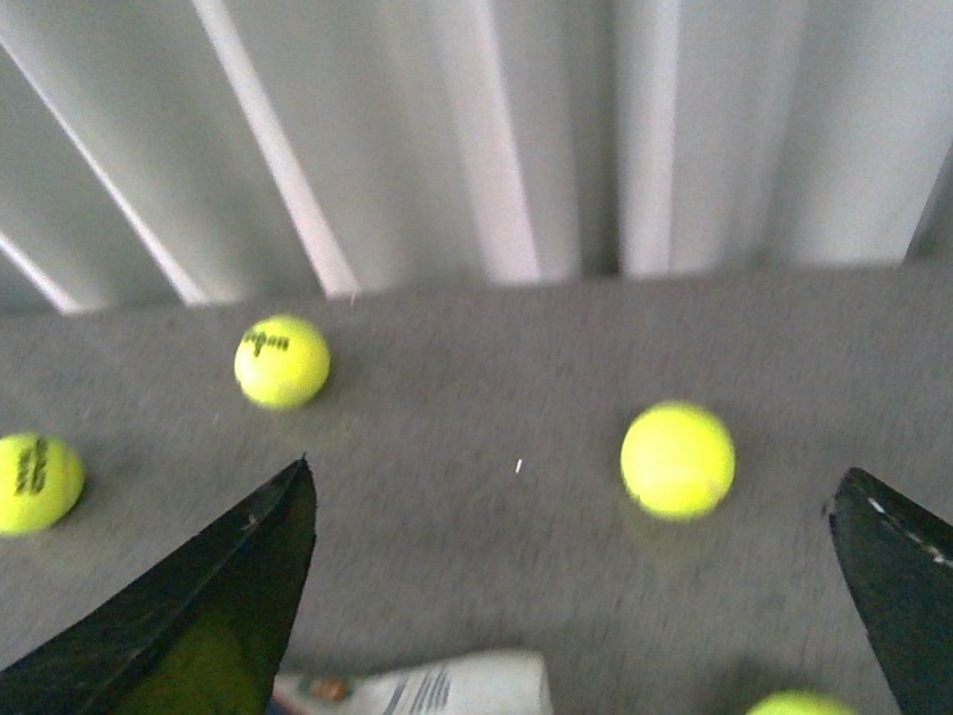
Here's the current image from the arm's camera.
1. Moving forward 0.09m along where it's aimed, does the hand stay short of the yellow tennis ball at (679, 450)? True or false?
true
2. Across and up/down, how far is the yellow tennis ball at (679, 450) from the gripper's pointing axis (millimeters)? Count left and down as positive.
-87, 167
